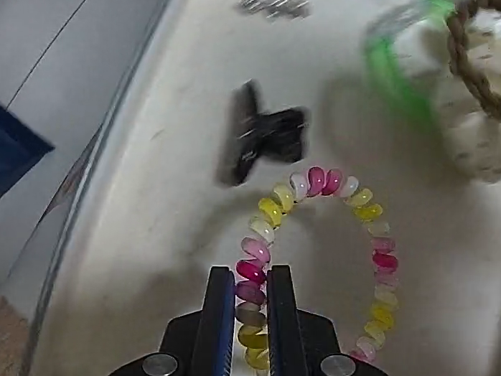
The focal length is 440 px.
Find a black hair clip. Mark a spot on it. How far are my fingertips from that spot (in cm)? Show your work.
Where the fingertips would meet: at (251, 281), depth ≈ 13.1 cm
Black hair clip: at (262, 134), depth ≈ 17.2 cm
Forward = object depth − fingertip depth = 17.2 − 13.1 = 4.1 cm
Right of the fingertips ≈ 0.4 cm
Down from the fingertips ≈ -4.7 cm
Total distance = √(forward² + right² + down²) = √(4.1² + 0.4² + (-4.7)²) = 6.2 cm
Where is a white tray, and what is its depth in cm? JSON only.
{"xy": [175, 77], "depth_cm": 18.8}
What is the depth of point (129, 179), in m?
0.17
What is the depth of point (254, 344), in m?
0.13
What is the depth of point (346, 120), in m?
0.19
